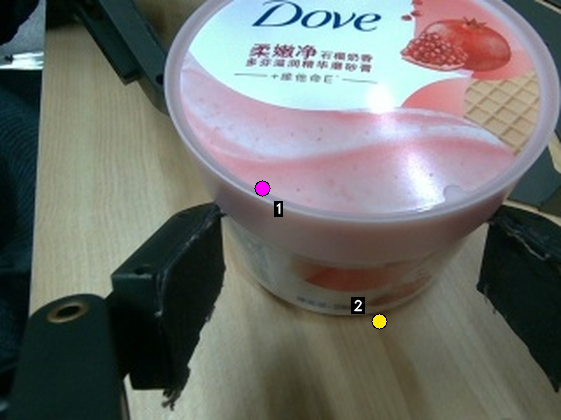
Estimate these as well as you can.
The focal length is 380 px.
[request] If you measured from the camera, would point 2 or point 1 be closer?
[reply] point 1
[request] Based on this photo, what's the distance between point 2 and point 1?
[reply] about 86mm
